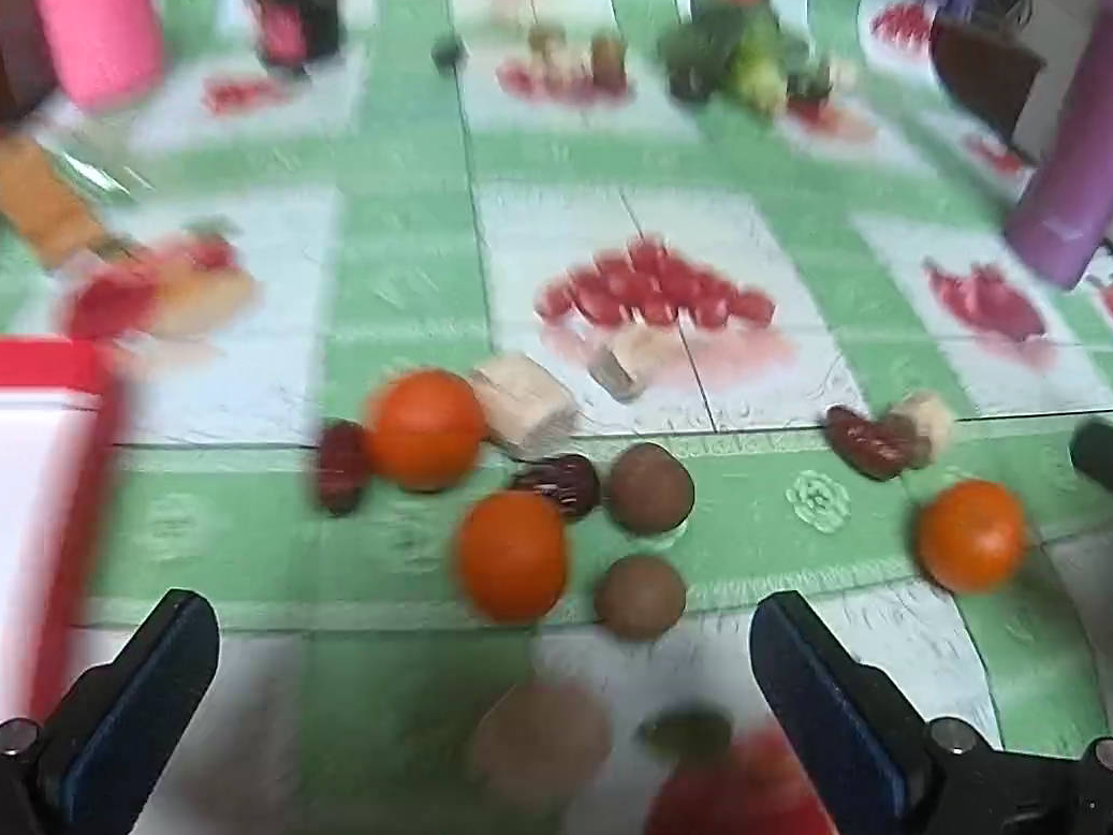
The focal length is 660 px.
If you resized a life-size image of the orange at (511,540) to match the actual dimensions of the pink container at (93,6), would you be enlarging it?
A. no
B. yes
B
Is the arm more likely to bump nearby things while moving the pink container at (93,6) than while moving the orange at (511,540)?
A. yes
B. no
A
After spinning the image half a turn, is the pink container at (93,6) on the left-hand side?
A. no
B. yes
A
